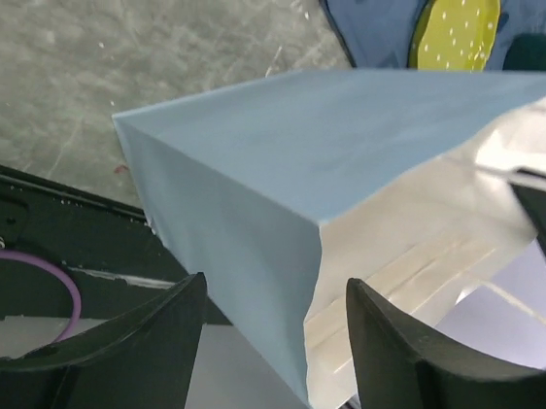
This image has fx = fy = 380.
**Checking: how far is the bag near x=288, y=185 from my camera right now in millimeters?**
156 mm

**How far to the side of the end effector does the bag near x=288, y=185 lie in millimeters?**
right 5 mm

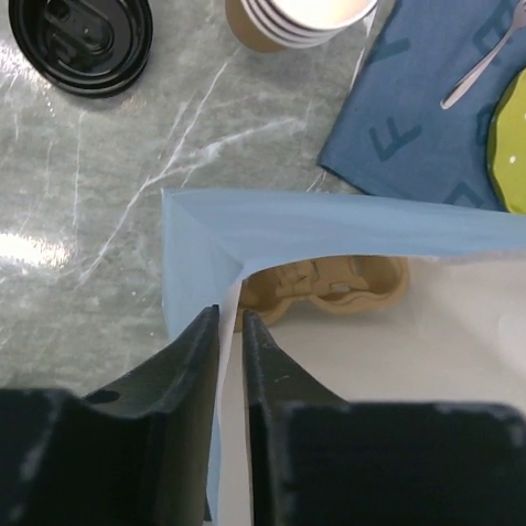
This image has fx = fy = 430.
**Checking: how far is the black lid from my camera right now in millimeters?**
301 mm

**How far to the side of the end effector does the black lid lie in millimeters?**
left 109 mm

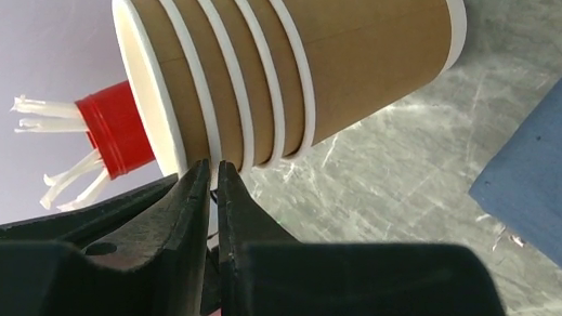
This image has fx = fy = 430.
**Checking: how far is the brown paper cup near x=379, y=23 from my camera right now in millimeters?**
166 mm

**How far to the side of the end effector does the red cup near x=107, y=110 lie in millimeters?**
left 133 mm

